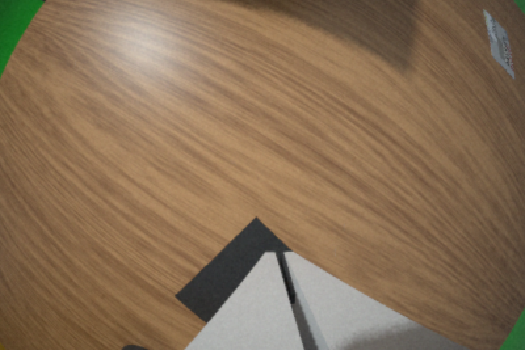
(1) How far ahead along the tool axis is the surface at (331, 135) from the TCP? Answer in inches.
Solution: 1.0
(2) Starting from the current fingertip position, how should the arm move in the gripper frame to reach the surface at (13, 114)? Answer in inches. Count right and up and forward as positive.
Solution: -10.5, 4.3, 1.1
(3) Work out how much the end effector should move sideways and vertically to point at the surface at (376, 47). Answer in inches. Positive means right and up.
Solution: 3.0, 5.4
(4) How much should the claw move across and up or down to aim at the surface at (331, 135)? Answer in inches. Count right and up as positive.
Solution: 1.4, 2.6
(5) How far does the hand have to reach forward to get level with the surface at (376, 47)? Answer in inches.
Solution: 1.1
